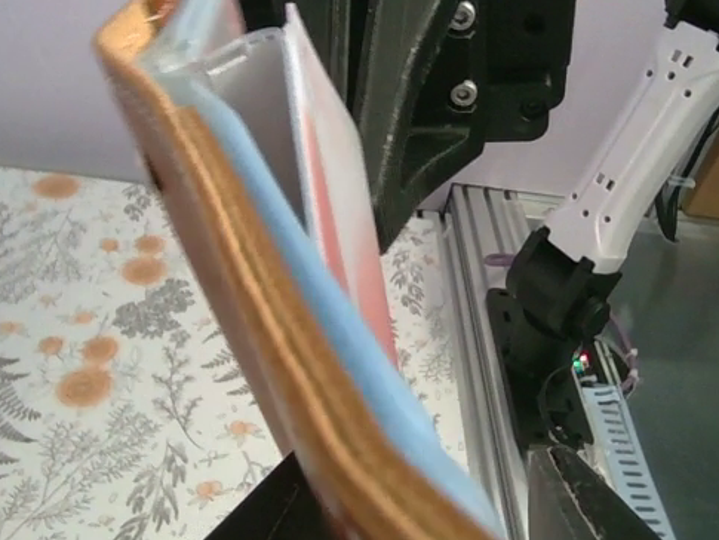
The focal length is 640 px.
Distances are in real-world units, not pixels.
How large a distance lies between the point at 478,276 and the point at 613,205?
254 mm

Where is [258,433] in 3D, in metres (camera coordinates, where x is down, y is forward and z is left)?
(0.132, 0.533, 0.080)

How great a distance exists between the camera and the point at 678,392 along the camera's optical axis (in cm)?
61.9

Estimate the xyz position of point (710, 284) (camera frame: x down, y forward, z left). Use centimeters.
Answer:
(1.8, 76.7, -44.3)

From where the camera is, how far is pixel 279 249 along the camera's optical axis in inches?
3.18

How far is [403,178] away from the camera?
0.139 metres

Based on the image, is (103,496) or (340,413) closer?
(340,413)

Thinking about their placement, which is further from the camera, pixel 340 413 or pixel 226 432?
pixel 226 432

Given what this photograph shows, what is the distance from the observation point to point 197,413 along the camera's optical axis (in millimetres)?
541

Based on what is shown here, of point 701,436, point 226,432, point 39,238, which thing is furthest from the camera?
point 39,238

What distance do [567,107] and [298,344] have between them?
0.794 meters

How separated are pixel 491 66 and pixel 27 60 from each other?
73.1 cm

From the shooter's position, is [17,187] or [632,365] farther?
[17,187]

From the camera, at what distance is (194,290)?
25.48 inches

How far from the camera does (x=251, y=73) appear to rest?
0.319 ft

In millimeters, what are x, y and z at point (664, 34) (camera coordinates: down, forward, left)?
(-172, 443, -224)

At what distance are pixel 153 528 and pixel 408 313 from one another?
12.12 inches

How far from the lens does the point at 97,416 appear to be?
0.527 m

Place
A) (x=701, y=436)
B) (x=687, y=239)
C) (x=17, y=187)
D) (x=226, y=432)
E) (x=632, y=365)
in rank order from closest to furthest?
(x=226, y=432), (x=701, y=436), (x=632, y=365), (x=17, y=187), (x=687, y=239)

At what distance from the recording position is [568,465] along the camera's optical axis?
0.081 metres

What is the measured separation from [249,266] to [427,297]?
0.613m

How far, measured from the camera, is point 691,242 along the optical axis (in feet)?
2.729

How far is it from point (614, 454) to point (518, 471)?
3.76 inches
